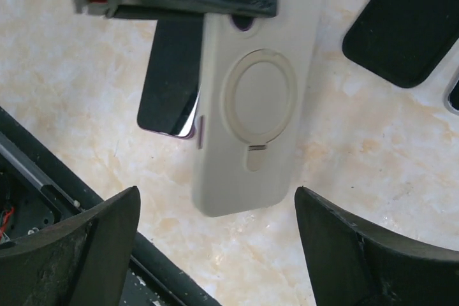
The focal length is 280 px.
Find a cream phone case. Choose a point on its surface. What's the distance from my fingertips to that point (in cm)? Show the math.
Where the fingertips would meet: pixel (217, 193), depth ≈ 14.9 cm
Cream phone case: pixel (255, 60), depth ≈ 15.4 cm
Ahead = object depth − fingertip depth = 15.4 − 14.9 = 0.5 cm
Right of the fingertips ≈ 2.1 cm
Down from the fingertips ≈ -7.3 cm
Distance = √(ahead² + right² + down²) = √(0.5² + 2.1² + (-7.3)²) = 7.6 cm
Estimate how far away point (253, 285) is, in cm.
26.7
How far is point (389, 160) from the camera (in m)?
0.237
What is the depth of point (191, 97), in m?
0.285
